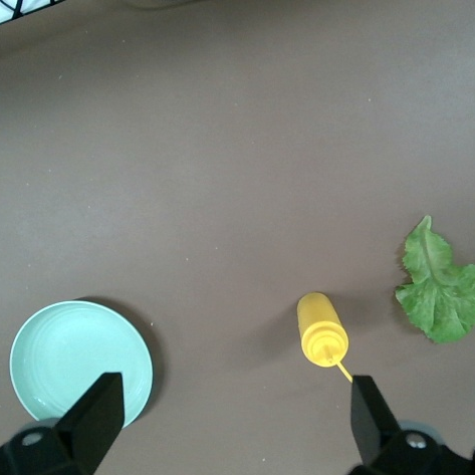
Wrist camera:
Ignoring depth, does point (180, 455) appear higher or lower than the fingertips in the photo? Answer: Lower
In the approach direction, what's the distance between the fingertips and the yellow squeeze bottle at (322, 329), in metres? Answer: 0.224 metres
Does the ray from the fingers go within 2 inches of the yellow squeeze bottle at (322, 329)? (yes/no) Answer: No
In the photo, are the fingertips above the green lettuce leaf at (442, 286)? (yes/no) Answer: No
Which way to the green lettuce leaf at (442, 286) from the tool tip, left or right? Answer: Right
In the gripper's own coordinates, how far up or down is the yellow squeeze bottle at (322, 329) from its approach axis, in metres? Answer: 0.055 metres down
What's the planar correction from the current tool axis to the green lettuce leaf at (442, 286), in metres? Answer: 0.246 metres right and 0.039 metres down
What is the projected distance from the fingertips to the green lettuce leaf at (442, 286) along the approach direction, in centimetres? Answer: 34.4 centimetres
